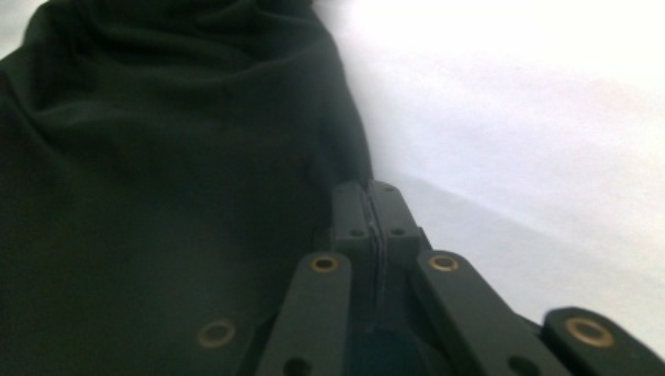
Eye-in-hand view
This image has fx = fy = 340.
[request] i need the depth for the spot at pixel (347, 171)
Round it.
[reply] 12 centimetres
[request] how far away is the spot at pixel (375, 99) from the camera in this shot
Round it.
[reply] 15 centimetres
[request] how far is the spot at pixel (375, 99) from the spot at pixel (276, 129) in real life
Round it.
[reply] 5 centimetres
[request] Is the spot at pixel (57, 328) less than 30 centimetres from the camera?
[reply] yep
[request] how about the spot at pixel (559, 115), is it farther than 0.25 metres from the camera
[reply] nope
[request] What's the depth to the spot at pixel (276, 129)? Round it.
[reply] 14 centimetres
